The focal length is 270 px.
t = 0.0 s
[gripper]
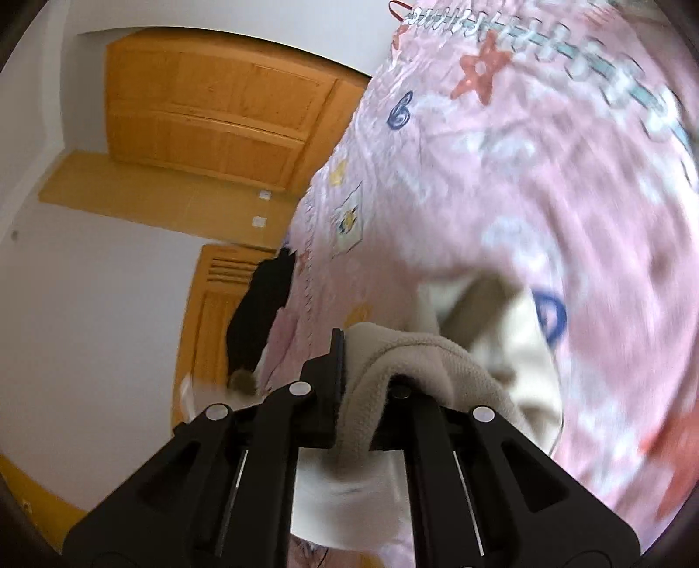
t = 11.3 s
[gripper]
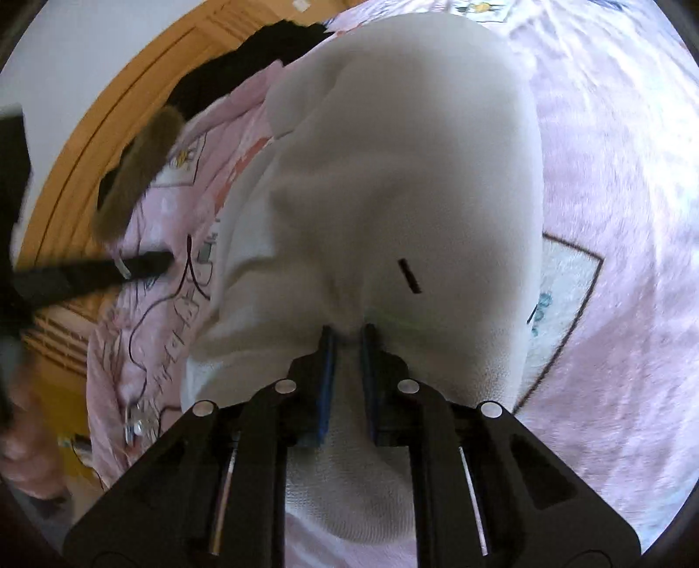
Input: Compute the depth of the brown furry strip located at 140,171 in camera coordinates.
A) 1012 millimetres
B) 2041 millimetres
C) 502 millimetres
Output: C
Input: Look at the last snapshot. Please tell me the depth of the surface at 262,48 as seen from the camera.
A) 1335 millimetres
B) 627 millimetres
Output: B
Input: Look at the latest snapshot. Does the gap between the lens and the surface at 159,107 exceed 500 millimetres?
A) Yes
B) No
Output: A
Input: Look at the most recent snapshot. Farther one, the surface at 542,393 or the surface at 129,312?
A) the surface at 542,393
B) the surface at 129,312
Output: B
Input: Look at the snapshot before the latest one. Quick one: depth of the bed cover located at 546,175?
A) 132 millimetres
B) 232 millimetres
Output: B
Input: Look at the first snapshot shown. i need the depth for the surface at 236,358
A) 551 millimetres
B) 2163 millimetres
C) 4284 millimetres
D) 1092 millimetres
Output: D
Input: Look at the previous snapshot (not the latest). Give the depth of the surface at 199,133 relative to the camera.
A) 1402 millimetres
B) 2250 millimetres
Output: A
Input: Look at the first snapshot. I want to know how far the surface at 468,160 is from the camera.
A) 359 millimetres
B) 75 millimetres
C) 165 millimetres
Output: A
